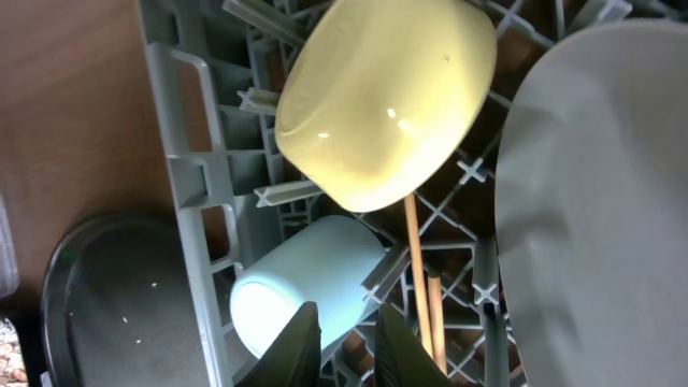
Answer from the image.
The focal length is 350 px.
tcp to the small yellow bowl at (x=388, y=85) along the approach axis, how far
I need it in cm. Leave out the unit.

6.7

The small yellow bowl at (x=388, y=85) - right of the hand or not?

yes

